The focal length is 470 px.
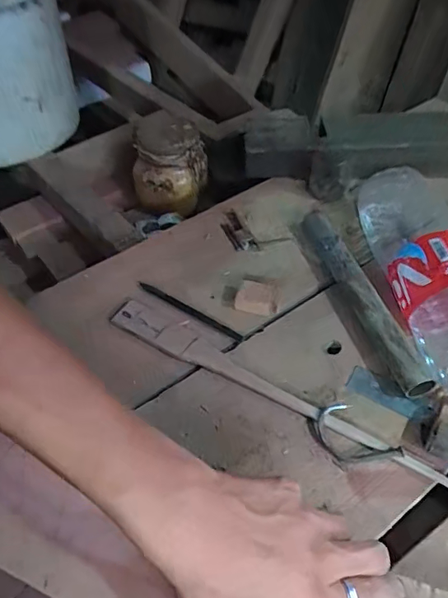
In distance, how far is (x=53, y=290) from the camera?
1.749 feet

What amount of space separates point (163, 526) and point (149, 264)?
1.168 feet

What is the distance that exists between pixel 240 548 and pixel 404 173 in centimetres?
45.9

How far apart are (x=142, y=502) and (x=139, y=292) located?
0.31m

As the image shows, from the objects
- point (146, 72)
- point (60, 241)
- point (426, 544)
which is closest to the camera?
point (426, 544)

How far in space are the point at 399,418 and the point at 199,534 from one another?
0.25 metres

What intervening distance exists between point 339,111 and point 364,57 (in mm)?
109

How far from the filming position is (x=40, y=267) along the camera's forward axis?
762 mm

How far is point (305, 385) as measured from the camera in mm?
454

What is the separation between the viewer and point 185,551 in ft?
0.82

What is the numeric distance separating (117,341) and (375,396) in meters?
0.26

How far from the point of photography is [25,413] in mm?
250

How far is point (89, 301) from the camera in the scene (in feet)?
1.73

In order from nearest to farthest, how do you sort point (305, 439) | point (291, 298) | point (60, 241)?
point (305, 439) < point (291, 298) < point (60, 241)

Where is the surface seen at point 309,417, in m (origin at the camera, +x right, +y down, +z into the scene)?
(0.079, 0.109, 0.429)

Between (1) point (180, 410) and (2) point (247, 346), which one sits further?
(2) point (247, 346)

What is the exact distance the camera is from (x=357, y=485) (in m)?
0.39

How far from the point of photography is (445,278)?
44.0cm

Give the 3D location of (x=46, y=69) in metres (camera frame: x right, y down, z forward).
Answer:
(-0.276, -0.357, 0.723)

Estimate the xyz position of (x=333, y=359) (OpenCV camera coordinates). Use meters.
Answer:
(0.111, 0.062, 0.475)

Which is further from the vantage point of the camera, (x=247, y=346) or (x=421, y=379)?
(x=247, y=346)

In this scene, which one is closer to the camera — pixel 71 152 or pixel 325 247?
pixel 325 247

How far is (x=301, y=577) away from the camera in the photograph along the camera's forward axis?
26.6cm
